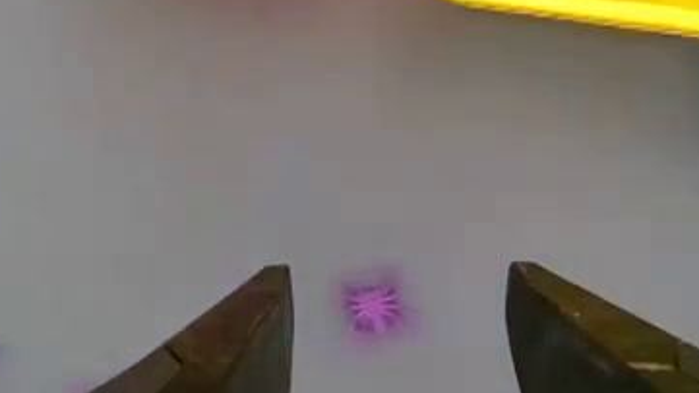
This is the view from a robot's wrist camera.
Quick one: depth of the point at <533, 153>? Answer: 21.5 centimeters
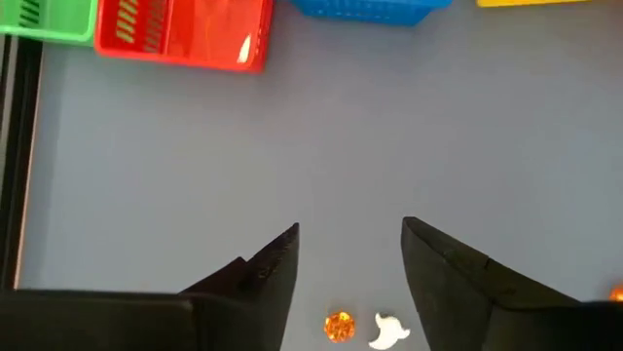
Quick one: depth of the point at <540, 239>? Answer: 23.1 centimeters
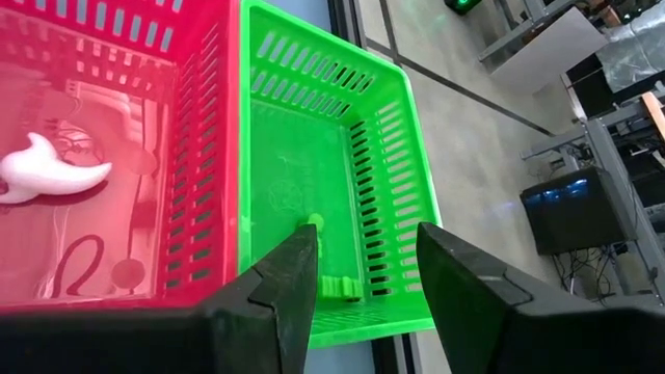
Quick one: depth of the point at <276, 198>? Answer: 19.1 centimeters
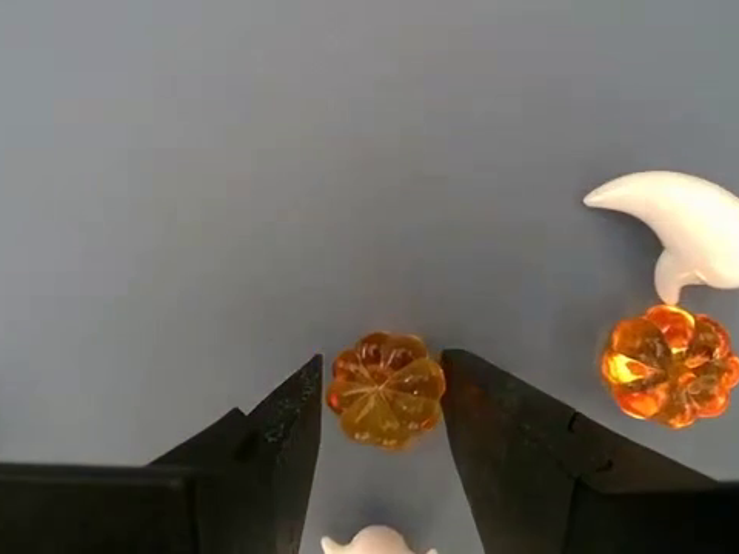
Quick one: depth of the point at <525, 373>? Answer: 10.9 centimeters
